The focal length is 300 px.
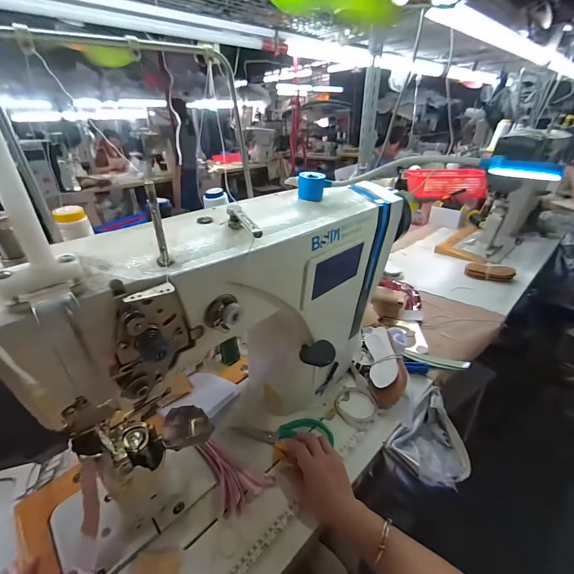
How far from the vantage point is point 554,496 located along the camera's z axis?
52.30 inches

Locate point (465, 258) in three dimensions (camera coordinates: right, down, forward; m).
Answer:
(0.729, -0.115, 1.206)

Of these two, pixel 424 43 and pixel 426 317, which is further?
pixel 424 43

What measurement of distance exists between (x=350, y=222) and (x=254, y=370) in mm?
368

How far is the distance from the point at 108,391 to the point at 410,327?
0.74 metres

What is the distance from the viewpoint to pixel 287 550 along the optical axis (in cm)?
41.3

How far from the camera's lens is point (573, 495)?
4.117ft

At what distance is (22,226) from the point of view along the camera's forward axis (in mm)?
191

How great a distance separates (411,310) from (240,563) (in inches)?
28.66

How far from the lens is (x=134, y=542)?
0.41 m

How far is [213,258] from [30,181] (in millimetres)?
192

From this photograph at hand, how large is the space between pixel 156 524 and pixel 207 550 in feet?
0.28

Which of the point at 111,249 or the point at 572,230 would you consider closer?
the point at 111,249

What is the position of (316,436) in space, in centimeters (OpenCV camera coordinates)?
(5.1, 25.6, 50.4)

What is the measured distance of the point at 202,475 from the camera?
0.49 m

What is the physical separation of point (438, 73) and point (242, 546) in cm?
200.9

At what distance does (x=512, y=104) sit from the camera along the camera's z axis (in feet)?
5.17

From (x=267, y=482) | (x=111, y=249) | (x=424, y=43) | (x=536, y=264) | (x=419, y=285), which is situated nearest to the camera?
(x=111, y=249)

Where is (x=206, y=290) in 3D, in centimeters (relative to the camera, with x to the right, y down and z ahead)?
(-8.3, 0.4, 30.2)

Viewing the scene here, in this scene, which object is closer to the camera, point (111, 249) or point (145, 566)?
point (111, 249)

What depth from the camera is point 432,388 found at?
2.128 ft

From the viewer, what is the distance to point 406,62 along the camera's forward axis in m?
1.46

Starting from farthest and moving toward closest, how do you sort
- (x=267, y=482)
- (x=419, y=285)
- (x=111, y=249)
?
(x=419, y=285) > (x=267, y=482) > (x=111, y=249)
